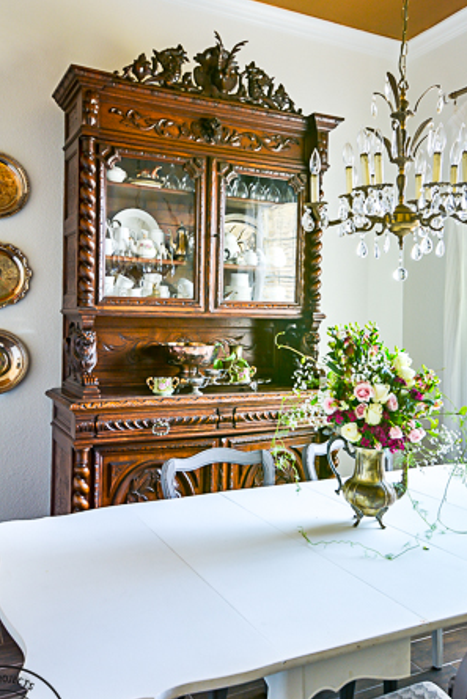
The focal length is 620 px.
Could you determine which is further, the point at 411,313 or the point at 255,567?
the point at 411,313

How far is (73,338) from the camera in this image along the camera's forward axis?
9.27 feet

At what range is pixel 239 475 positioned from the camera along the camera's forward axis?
2.92 m

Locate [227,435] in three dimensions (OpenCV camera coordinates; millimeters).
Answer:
(-29, 406, 2920)

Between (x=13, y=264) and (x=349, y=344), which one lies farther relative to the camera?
(x=13, y=264)

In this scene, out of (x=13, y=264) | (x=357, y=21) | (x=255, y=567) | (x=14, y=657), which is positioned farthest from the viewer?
(x=357, y=21)

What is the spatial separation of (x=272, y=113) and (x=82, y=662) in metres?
2.60

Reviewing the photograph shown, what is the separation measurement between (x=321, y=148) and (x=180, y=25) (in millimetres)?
1012

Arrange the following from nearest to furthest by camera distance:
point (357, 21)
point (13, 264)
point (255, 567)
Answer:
point (255, 567), point (13, 264), point (357, 21)

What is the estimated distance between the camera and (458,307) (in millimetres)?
3366

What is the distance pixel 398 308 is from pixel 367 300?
0.26m

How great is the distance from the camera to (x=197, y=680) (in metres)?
1.08

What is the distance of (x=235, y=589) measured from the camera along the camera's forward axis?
1416mm

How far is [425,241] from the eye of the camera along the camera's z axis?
182 cm

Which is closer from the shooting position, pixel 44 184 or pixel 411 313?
pixel 44 184

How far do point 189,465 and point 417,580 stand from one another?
922 millimetres

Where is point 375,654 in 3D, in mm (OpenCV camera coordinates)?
(288, 619, 1266)

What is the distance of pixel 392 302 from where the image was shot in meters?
3.97

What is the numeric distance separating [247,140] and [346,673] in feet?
8.03

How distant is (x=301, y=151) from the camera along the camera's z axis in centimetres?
316

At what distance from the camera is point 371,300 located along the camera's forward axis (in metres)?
3.90

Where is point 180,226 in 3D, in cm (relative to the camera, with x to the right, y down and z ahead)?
(-25, -59, 293)

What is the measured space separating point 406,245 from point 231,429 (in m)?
1.84
